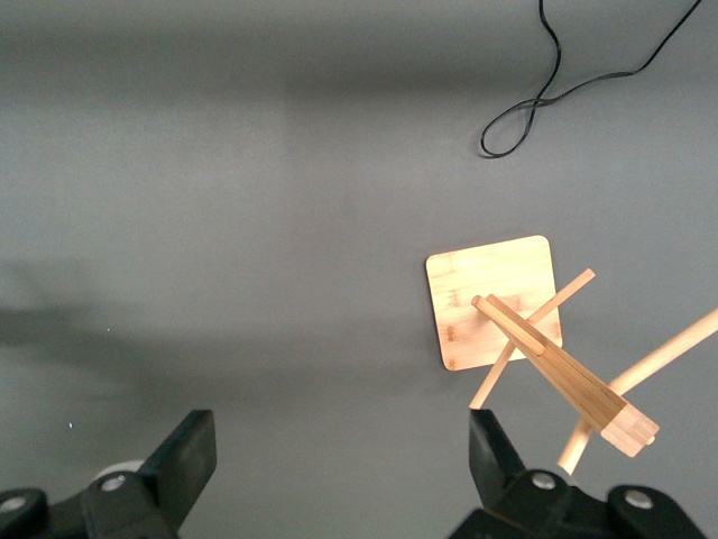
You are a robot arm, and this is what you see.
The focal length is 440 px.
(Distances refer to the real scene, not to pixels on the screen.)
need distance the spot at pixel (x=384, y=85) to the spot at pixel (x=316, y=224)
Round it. About 20cm.
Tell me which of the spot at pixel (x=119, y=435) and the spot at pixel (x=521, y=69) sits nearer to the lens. The spot at pixel (x=521, y=69).
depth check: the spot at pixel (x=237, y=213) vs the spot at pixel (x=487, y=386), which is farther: The spot at pixel (x=237, y=213).
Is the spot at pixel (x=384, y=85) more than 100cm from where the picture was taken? No.
